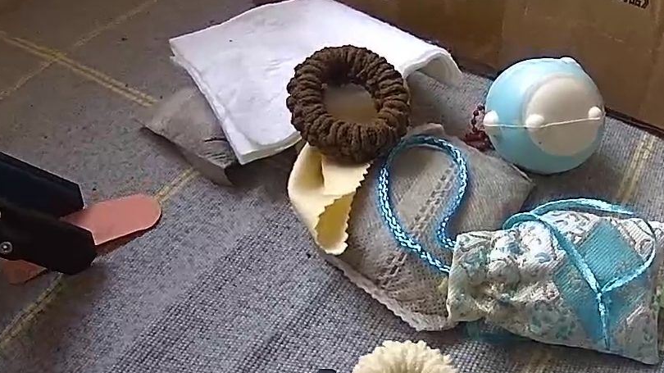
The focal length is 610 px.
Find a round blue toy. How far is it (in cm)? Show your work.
Position in the image: (543, 121)
Edge pixels: (484, 115), (604, 115)
Apparent size = 604 − 484 = 120 px
Physical size ≈ 4.5 cm
Distance = focal length × physical size / apparent size = 610 × 4.5 / 120 = 22.9 cm
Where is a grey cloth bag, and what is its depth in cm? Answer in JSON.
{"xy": [183, 118], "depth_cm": 23.3}
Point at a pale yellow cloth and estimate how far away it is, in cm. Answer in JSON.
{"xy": [320, 184], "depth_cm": 20.4}
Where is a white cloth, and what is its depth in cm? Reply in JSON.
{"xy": [243, 62], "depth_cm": 23.9}
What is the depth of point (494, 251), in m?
0.173
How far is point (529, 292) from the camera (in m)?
0.173
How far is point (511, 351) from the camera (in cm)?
18.8
